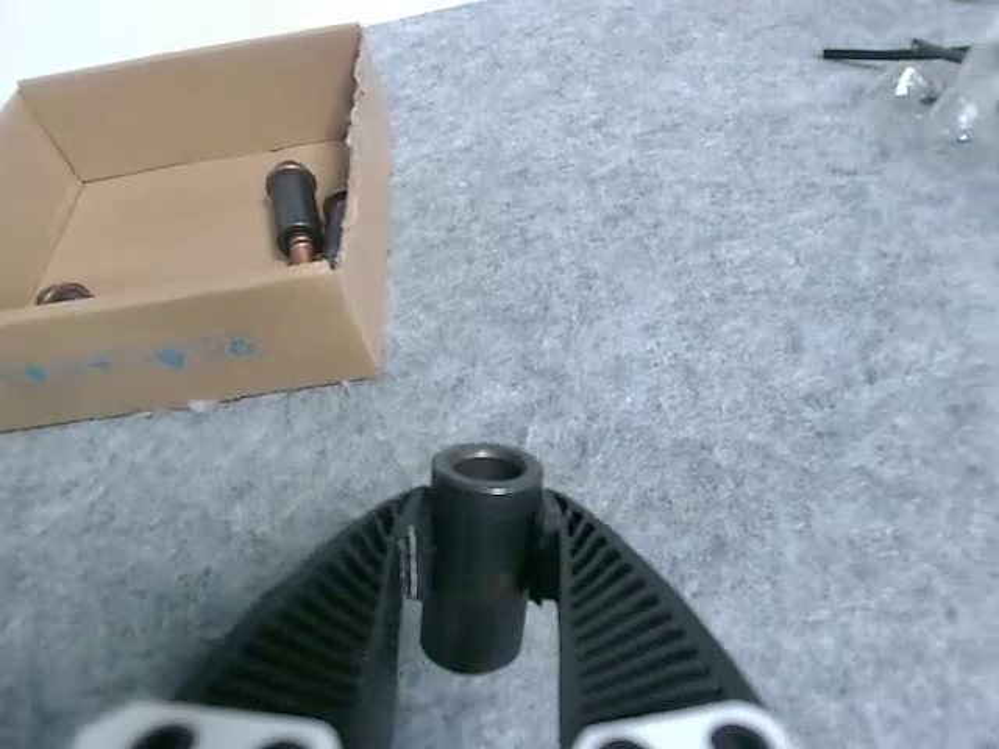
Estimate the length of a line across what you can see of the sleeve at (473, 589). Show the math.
True size ≈ 4.2 cm
Edge pixels: (461, 673), (494, 444)
Apparent size = √((494 − 461)² + (673 − 444)²) = 231 px
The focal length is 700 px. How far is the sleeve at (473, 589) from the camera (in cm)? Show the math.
Depth = focal length × true size / apparent size = 700 × 4.2 / 231 = 12.7 cm
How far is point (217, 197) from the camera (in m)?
0.314
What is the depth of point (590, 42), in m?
0.358
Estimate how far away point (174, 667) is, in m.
0.188
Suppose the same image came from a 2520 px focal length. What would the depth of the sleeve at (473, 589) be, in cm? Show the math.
Depth = focal length × true size / apparent size = 2520 × 4.2 / 231 = 45.8 cm
